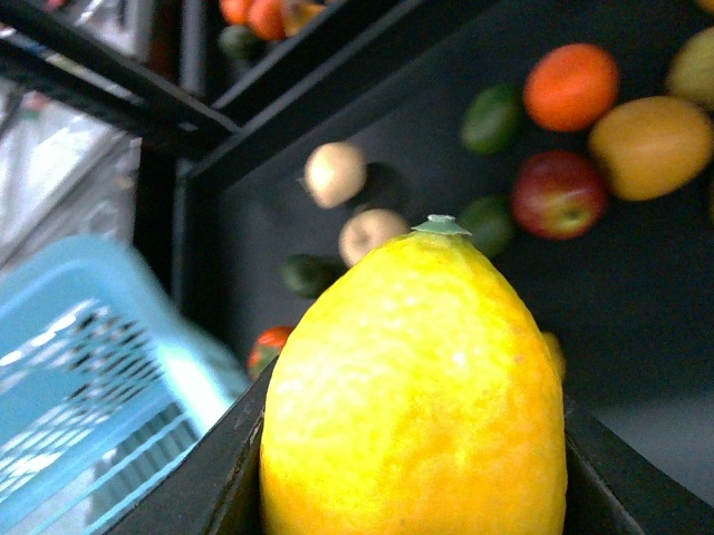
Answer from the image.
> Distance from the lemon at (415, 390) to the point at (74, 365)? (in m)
0.325 metres.
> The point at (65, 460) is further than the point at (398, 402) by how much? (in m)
0.344 metres.
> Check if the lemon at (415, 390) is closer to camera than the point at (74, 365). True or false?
True.
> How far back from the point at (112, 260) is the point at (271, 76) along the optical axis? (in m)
0.451 metres.
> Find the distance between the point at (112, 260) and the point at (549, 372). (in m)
0.249 metres.
